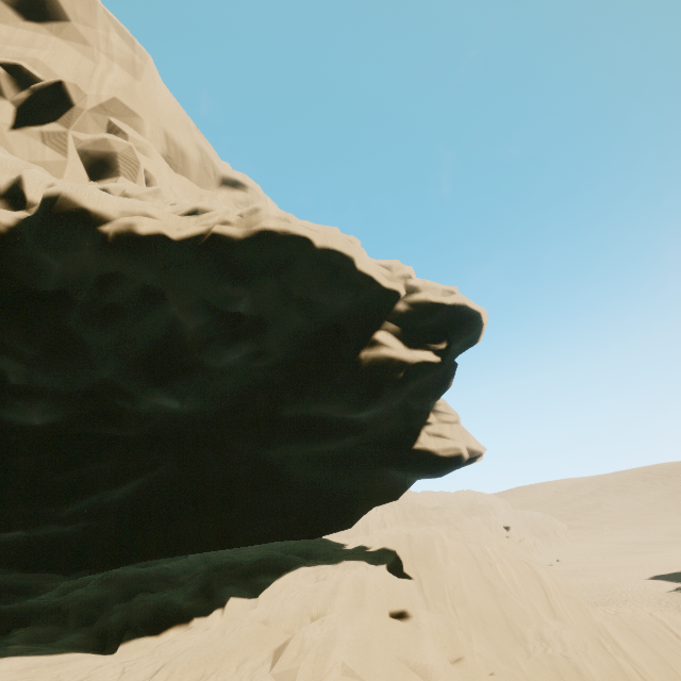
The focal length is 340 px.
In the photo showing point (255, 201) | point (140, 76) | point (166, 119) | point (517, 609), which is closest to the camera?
point (517, 609)

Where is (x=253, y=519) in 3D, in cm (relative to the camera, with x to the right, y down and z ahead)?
(-270, 558, 1059)

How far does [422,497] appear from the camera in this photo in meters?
77.3

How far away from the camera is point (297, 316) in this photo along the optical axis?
9.00 m

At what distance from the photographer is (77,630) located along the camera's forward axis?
8773 millimetres

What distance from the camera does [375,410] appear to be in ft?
34.3

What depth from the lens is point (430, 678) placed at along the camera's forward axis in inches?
210

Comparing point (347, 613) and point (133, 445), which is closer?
point (347, 613)

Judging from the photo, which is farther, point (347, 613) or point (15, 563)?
point (15, 563)

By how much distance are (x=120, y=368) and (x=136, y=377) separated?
1.36ft

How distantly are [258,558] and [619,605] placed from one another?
29375mm

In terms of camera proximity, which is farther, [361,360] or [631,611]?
[631,611]

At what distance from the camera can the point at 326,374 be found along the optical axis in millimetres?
9367

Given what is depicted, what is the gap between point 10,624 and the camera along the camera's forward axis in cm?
918

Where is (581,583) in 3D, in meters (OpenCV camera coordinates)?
(24.64, 24.86, 34.81)

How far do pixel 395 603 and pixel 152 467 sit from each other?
22.8ft

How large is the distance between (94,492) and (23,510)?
129 centimetres

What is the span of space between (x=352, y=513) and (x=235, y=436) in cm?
541

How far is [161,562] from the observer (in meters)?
11.2

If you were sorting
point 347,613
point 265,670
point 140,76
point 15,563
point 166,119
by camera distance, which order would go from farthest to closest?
point 166,119
point 140,76
point 15,563
point 347,613
point 265,670

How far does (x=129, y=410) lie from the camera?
8.97 meters

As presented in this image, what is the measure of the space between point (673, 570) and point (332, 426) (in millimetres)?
49136

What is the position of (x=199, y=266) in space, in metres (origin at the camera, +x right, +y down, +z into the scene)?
(-3.12, -1.64, 7.54)
